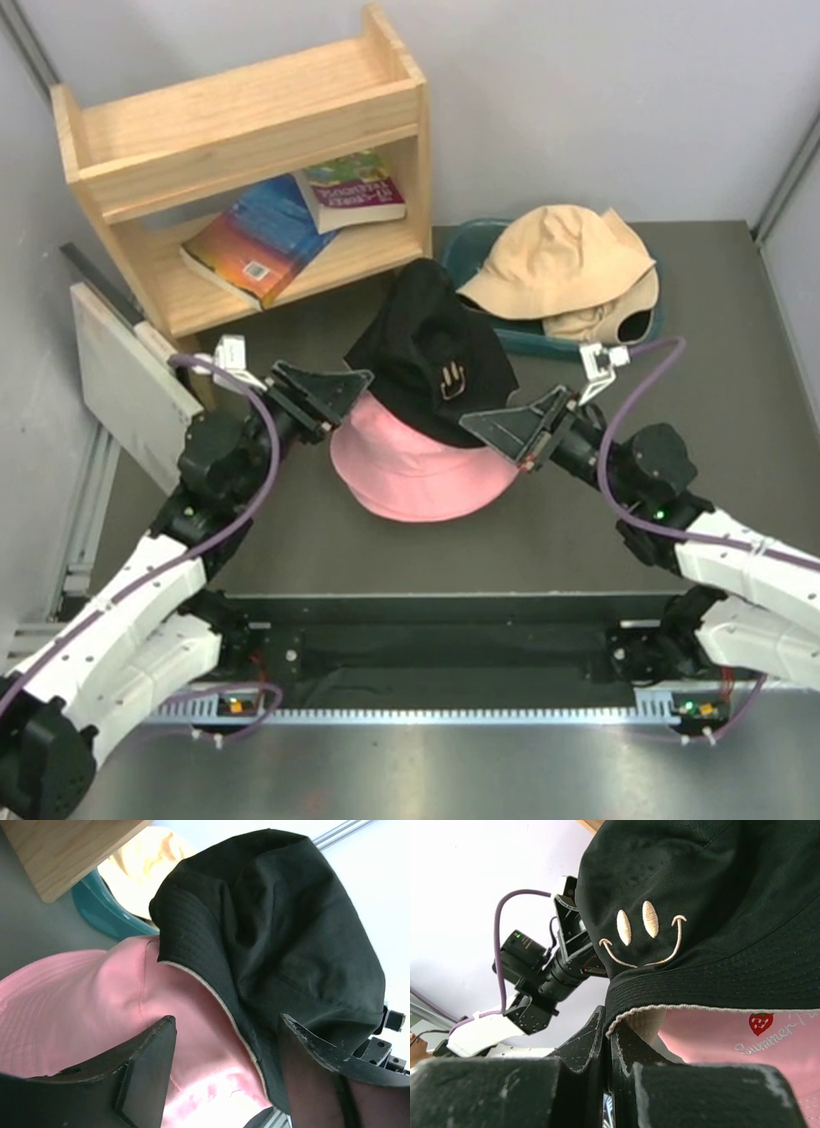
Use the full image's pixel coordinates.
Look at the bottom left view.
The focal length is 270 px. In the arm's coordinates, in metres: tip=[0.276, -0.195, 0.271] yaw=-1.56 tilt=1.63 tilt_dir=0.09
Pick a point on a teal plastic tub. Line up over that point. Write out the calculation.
Teal plastic tub: pixel (103, 913)
Where the gripper would land: (201, 1030)
Error right in the picture ≈ -0.033 m
Error up in the picture ≈ 0.263 m
Picture right, in the arm's axes = (cos(yaw), sin(yaw)) = (cos(-1.56), sin(-1.56)) = (0.011, -1.000)
Picture up, in the arm's axes = (-sin(yaw), cos(yaw)) = (1.000, 0.011)
Move = error right * picture right + error up * picture up = -0.033 * (0.011, -1.000) + 0.263 * (1.000, 0.011) = (0.263, 0.036) m
Target = tip + move = (0.276, -0.195) + (0.263, 0.036) = (0.539, -0.159) m
Length of the move = sqrt(0.263^2 + 0.036^2) = 0.265 m
Lined up already (within 0.02 m)? 0.265 >= 0.02, so no
